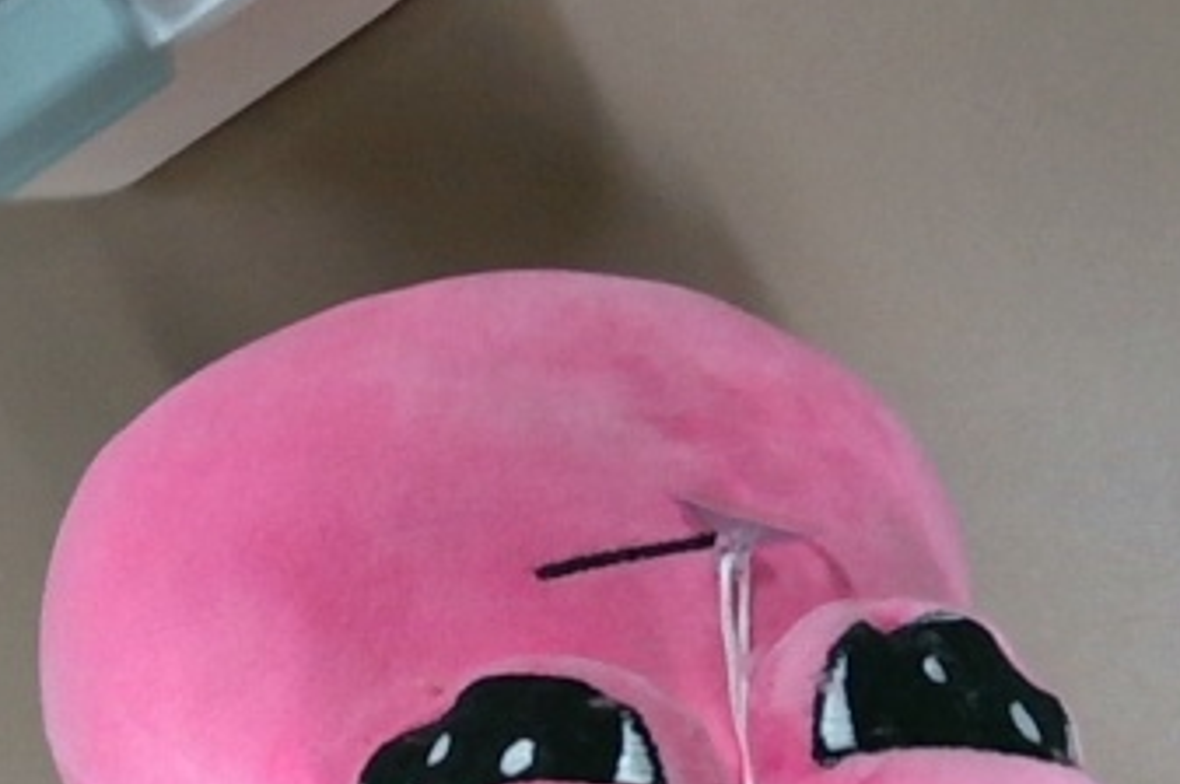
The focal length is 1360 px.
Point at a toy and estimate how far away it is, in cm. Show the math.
Pixel: (505, 607)
Edge pixels: (66, 777), (963, 570)
Size in the image = sqrt((963 - 66)^2 + (777 - 570)^2) = 921 px
Physical size ≈ 16.5 cm
Distance from the camera = focal length * physical size / size in the image = 1360 * 16.5 / 921 = 24.4 cm
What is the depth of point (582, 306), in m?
0.263
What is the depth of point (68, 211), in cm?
49.7
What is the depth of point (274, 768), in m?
0.234
